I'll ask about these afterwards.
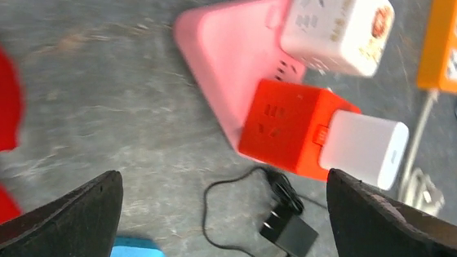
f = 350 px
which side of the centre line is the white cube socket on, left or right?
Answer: Right
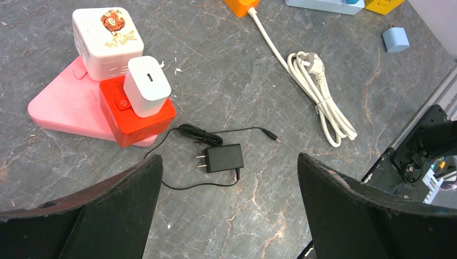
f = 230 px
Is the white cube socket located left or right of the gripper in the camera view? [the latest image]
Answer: Left
